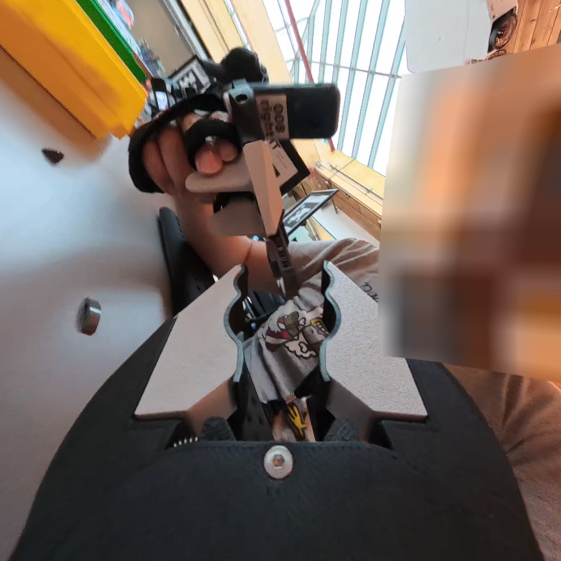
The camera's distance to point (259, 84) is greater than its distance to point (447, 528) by 8 inches.
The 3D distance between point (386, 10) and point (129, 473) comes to 249 inches.
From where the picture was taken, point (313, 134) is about 10 inches away.
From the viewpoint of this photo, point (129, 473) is 2 inches away.
